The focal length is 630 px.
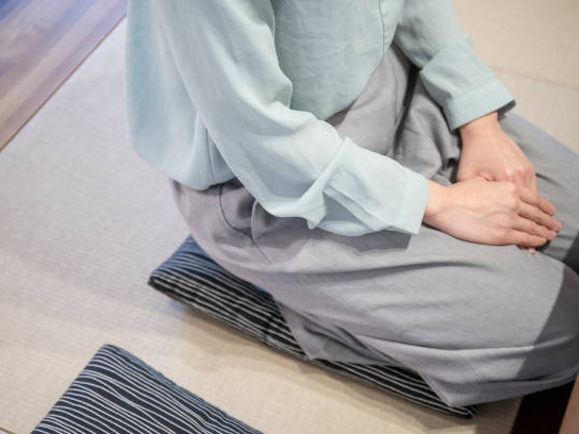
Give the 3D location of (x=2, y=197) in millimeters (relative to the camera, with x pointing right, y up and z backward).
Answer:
(-645, 44, -1412)

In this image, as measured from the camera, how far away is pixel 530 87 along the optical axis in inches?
58.1

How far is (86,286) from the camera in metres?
1.28

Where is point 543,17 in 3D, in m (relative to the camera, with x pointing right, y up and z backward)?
(0.64, 0.51, -1.58)

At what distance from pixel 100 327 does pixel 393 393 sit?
1.89ft

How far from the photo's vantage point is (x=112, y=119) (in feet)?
5.04

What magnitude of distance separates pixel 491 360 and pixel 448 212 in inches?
8.9

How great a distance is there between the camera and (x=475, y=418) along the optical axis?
3.50 feet

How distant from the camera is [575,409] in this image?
649 millimetres

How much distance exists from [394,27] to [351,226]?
28cm

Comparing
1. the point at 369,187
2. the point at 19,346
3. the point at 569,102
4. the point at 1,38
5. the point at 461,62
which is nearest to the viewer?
the point at 369,187

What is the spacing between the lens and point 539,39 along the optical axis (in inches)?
60.8

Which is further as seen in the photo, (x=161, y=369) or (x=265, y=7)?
(x=161, y=369)

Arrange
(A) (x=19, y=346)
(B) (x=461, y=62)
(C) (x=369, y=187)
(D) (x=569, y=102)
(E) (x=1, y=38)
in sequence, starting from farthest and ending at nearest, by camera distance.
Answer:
(E) (x=1, y=38)
(D) (x=569, y=102)
(A) (x=19, y=346)
(B) (x=461, y=62)
(C) (x=369, y=187)

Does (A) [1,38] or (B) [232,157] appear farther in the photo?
(A) [1,38]

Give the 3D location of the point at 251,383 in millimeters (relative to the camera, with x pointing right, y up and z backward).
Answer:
(-68, -299, -1126)

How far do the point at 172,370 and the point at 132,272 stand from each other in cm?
25

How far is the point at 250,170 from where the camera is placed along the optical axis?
2.61 feet

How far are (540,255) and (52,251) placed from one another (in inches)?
37.9

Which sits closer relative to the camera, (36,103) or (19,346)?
(19,346)

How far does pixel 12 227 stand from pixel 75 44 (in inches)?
22.4

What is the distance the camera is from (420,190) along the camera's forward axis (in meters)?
0.85

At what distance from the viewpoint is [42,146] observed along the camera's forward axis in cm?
149
